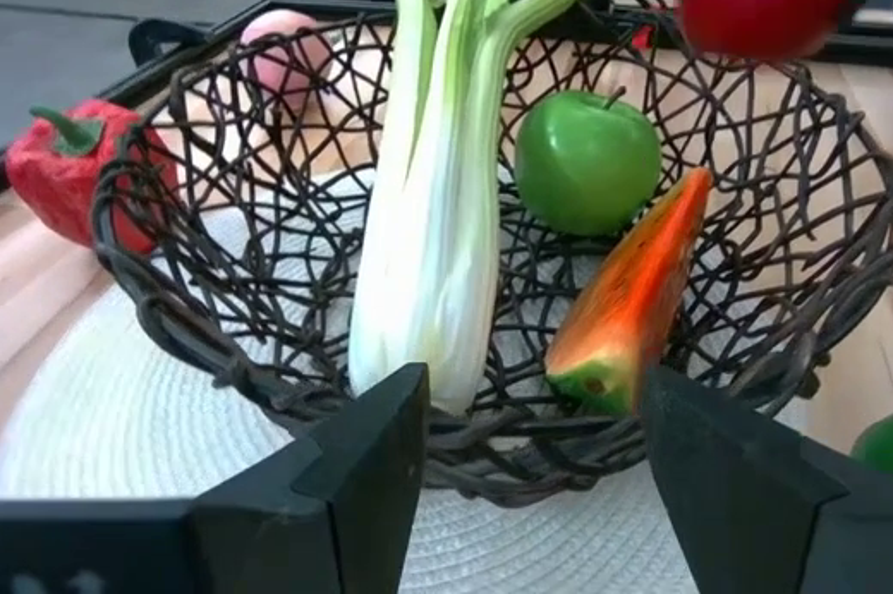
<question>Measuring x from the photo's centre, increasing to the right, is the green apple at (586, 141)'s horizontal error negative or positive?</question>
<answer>Positive</answer>
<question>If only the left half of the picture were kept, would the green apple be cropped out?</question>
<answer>Yes</answer>
